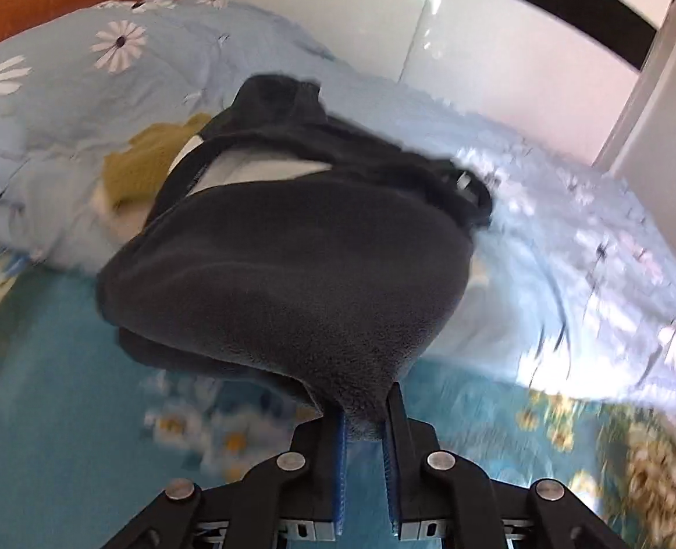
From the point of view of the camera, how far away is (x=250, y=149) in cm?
22.1

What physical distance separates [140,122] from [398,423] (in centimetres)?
62.8

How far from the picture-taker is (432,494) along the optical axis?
64mm

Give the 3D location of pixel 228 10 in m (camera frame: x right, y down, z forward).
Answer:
(-0.273, -0.640, 0.668)

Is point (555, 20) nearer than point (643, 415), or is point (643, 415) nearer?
point (643, 415)

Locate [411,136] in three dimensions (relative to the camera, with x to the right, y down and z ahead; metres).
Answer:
(0.153, -0.298, 0.720)

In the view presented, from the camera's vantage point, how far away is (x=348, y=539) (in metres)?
0.23

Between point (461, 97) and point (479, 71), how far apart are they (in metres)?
0.13

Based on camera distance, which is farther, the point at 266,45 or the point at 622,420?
the point at 266,45

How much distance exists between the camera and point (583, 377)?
351mm

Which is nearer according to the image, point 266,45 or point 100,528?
point 100,528

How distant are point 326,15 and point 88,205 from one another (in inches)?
40.87

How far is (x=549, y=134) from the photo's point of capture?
109.9 cm

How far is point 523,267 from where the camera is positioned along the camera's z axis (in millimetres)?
440

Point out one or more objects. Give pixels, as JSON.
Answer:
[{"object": "dark grey fleece garment", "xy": [298, 274]}]

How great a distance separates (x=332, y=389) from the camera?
10.1 centimetres

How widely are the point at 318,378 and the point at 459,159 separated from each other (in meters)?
0.69

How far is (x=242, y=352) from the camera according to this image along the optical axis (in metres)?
0.11
